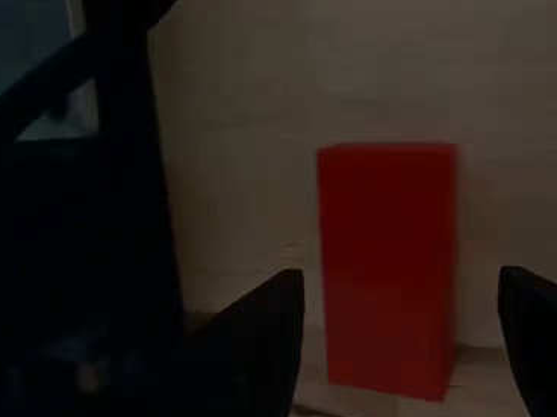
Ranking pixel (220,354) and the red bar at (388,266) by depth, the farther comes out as the red bar at (388,266).
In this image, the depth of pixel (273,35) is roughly 130 mm.
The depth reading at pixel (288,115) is 134 mm.
